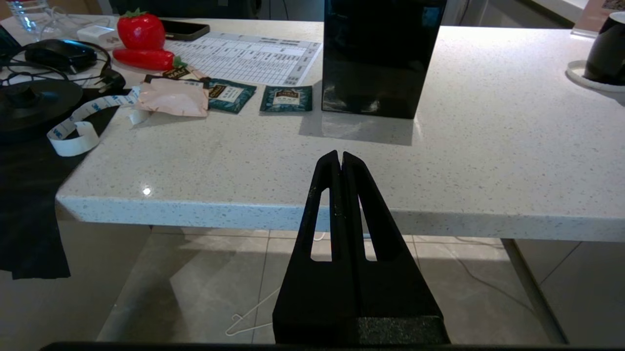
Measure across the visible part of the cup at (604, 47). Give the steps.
Real span ≈ 9.4 cm
Endpoints: (604, 23), (604, 83)
Span in the image = 83 - 23 = 60 px
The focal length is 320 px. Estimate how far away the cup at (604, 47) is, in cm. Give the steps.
Depth = focal length * real span / span in the image = 320 * 9.4 / 60 = 50.1 cm
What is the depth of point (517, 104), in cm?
48.3
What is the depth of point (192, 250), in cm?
127.6
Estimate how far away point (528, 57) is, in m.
0.625
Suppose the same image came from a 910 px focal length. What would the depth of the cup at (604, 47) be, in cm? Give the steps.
Depth = focal length * real span / span in the image = 910 * 9.4 / 60 = 142.6 cm
